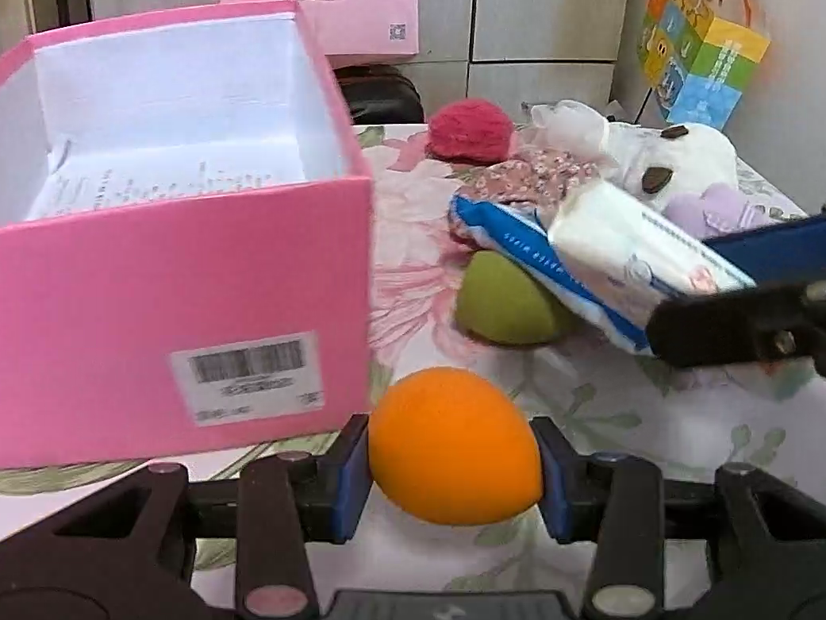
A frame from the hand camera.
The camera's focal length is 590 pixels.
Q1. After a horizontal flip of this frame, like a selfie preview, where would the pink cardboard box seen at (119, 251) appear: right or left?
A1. right

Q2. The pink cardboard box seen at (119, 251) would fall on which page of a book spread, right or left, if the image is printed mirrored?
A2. right

